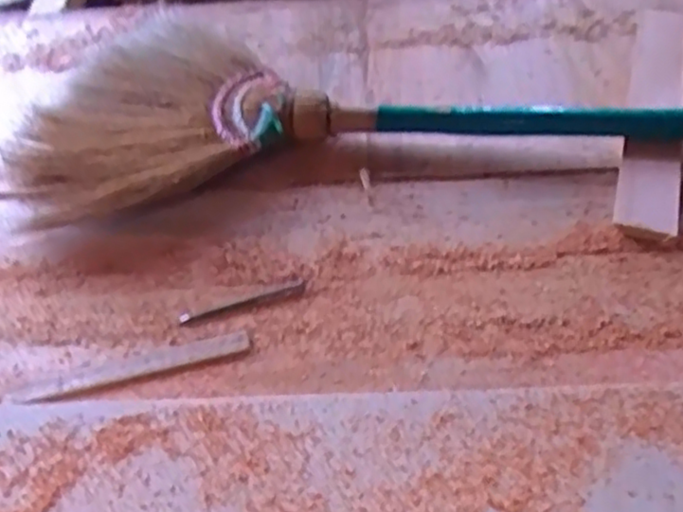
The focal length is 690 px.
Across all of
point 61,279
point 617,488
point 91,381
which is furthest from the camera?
point 61,279

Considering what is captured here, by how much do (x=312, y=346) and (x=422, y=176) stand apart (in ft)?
0.695

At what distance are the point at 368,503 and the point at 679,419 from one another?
0.686 feet

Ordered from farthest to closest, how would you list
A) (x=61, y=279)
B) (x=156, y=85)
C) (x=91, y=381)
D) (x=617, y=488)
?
(x=156, y=85), (x=61, y=279), (x=91, y=381), (x=617, y=488)

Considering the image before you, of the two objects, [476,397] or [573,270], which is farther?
[573,270]

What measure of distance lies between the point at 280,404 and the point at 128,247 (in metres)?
0.204

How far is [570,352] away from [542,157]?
20.7cm

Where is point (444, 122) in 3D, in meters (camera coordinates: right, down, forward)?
(0.096, -0.124, 0.642)

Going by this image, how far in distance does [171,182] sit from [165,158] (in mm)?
26

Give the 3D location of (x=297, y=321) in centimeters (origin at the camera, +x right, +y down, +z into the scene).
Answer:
(-3.4, 5.1, 53.1)

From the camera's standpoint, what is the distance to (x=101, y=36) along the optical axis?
0.786m

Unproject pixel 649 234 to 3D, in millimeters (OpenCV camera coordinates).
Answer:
(247, -17, 553)

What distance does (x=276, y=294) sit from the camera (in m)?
0.547

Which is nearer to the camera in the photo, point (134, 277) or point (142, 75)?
point (134, 277)

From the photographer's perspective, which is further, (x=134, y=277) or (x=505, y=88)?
(x=505, y=88)

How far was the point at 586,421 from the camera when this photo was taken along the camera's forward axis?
448mm

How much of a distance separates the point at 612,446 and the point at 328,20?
1.800ft

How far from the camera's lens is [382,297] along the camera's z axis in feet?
1.776

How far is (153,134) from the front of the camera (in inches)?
24.59

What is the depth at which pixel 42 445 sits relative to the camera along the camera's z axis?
0.455 metres

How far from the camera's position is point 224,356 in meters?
0.515

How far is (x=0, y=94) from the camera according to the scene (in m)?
0.735

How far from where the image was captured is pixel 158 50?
713mm
